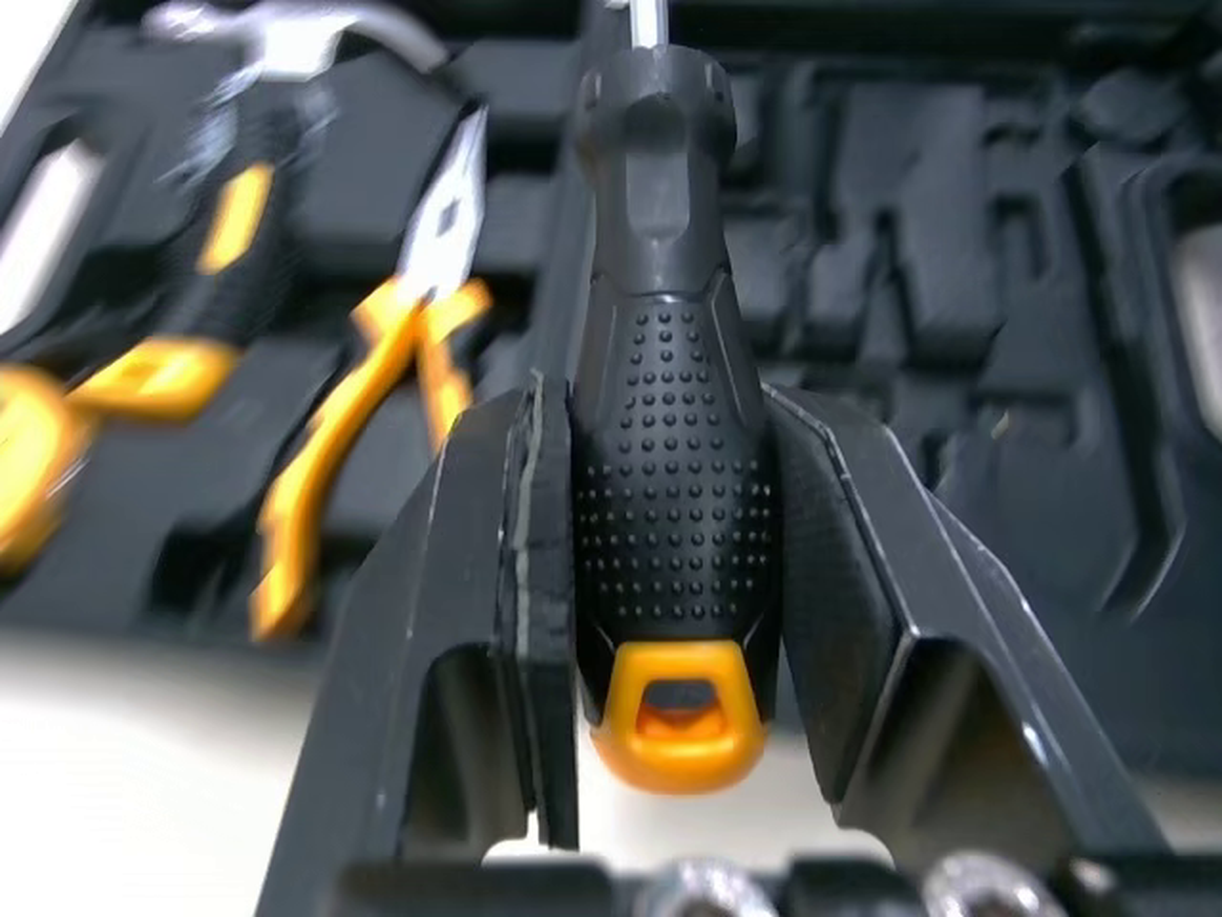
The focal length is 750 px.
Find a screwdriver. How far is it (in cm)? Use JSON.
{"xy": [676, 476], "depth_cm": 7.6}
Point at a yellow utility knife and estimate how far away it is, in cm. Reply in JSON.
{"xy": [409, 316], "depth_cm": 19.9}
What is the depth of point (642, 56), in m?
0.095
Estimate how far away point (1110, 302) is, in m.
0.198
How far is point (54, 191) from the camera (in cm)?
23.2
